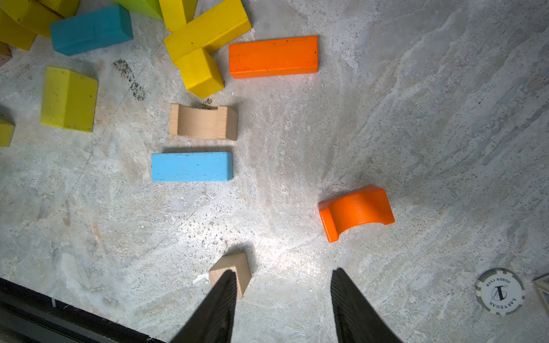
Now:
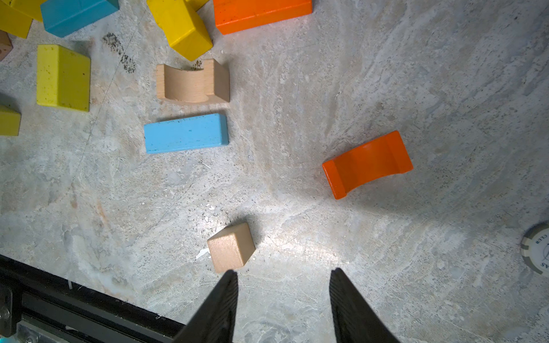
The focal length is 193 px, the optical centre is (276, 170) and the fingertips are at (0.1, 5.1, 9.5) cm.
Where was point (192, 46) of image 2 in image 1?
[206, 89]
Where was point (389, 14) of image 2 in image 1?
[381, 83]
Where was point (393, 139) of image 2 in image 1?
[379, 194]
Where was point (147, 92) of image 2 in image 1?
[156, 121]
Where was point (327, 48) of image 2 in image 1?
[328, 105]
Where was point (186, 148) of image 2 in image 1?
[192, 180]
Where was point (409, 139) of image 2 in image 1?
[392, 190]
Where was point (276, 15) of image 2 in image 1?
[286, 71]
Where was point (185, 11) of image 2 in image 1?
[203, 60]
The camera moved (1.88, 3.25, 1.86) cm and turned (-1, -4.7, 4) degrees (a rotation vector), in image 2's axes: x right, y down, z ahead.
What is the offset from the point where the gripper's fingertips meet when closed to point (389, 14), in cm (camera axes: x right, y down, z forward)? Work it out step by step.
In image 1: (381, 83)
Lens distortion: small
With the camera's turn undone = (381, 83) rotated by (1, 4.7, -4) degrees = (397, 66)
Disparity in y = 66 - 14 = 52 px
Pixels from centre = 66 - 170 = -104 px
Depth = (focal length · move down - pixels from centre · move ahead) / disparity = (193 · 3.25 - (-104) · 1.86) / 52 = (627.25 - (-193.44)) / 52 = 820.69 / 52 = 15.8 cm
Right of the camera ≈ 9.2 cm
Down from the camera ≈ -12.0 cm
From the fingertips = (right, down, depth) - fingertips = (9.2, -12.0, 15.8) - (0.1, 5.1, 9.5) = (9.1, -17.1, 6.3) cm
Between the fingers? no
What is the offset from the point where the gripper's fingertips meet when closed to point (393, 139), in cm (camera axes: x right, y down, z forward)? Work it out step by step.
In image 1: (379, 194)
Lens distortion: small, but non-square pixels can throw off triangulation
Depth by eye ≈ 14.3 cm
Right of the camera ≈ 8.6 cm
Down from the camera ≈ -2.1 cm
From the fingertips = (right, down, depth) - fingertips = (8.6, -2.1, 14.3) - (0.1, 5.1, 9.5) = (8.5, -7.2, 4.8) cm
Between the fingers? no
